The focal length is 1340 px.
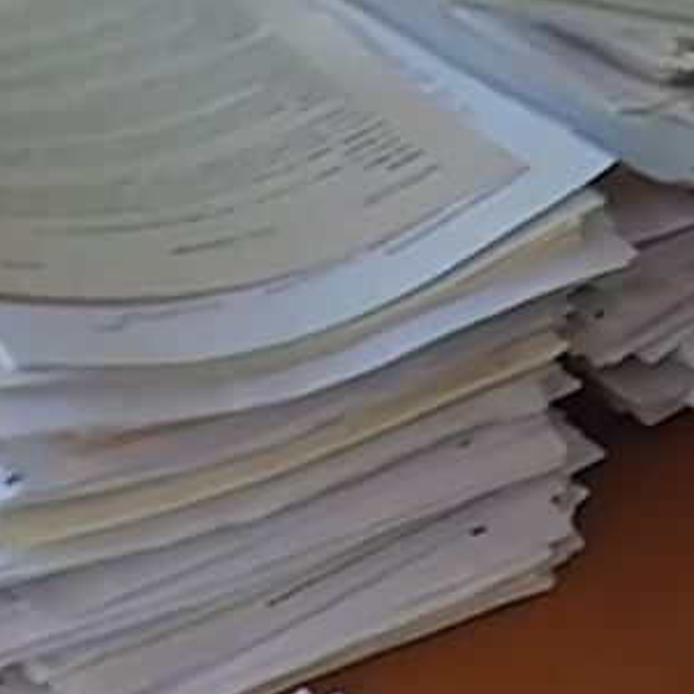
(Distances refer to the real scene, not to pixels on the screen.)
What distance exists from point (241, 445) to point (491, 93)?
0.519ft

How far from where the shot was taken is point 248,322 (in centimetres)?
39.8

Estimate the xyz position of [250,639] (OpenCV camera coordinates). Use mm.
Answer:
(-31, 95, 434)

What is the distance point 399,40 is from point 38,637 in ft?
0.84

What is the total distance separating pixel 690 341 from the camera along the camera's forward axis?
50.2 cm

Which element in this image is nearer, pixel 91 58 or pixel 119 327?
pixel 119 327

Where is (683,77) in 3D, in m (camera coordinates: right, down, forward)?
(0.113, -0.090, 0.455)

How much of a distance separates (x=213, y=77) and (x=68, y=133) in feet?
0.21

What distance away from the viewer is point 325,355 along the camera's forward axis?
0.40 meters

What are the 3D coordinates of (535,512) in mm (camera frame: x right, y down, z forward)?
(68, 60, 480)

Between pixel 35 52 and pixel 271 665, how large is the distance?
0.26m

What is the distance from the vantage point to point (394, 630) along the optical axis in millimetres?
455

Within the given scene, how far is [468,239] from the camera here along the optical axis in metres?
0.43

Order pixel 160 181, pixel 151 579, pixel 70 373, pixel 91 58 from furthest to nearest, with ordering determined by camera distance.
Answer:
pixel 91 58, pixel 160 181, pixel 151 579, pixel 70 373

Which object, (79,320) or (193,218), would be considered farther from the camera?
(193,218)

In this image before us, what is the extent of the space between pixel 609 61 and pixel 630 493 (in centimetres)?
15.8

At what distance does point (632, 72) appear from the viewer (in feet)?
1.52

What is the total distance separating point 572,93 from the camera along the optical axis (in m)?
0.47

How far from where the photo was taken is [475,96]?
47.9 centimetres

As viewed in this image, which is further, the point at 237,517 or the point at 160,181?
the point at 160,181

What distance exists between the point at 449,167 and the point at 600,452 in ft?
0.40

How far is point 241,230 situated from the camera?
17.40 inches

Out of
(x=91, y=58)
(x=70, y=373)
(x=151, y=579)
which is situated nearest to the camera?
(x=70, y=373)
